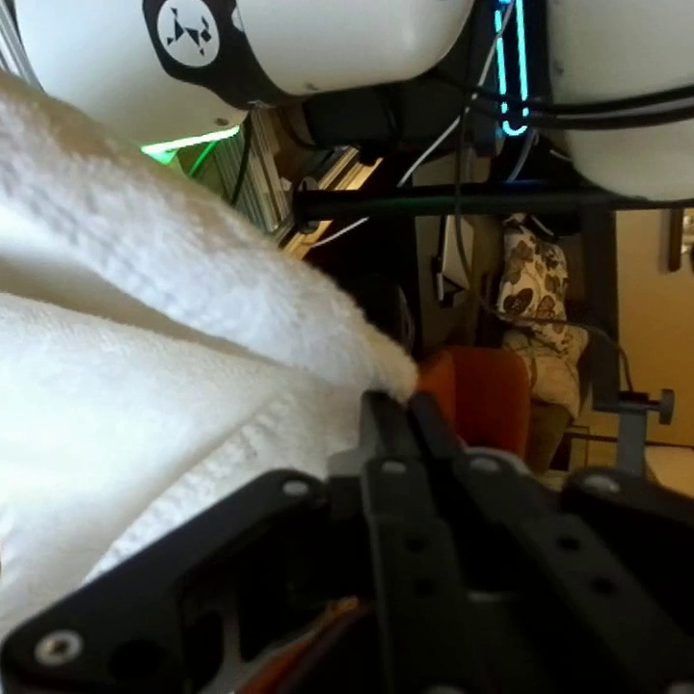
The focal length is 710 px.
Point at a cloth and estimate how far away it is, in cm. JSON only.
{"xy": [547, 343], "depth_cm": 355.7}
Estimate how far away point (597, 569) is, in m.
0.092
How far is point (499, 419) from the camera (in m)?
2.548
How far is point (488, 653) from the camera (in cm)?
8.1
